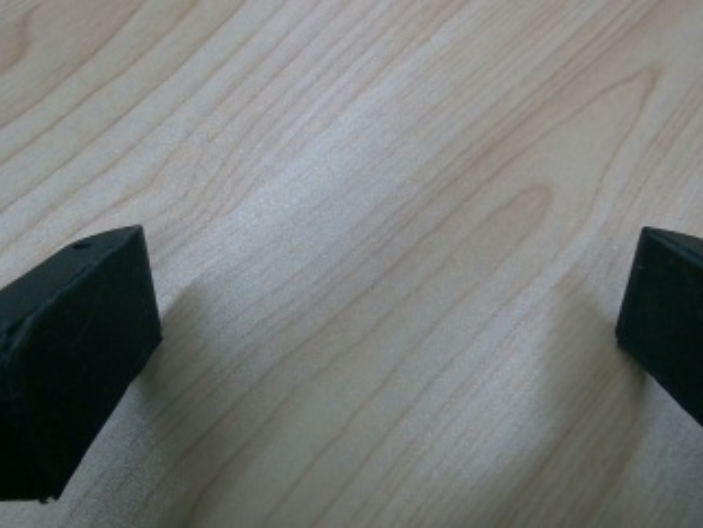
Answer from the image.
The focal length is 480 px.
### Identify whichever of the point at (286, 113) and the point at (255, 337) lies farther from the camera.
The point at (286, 113)

### farther from camera: the point at (328, 326) or the point at (27, 368)?
The point at (328, 326)

### For this photo, is the point at (130, 104) or the point at (102, 443) closer to the camera?
The point at (102, 443)

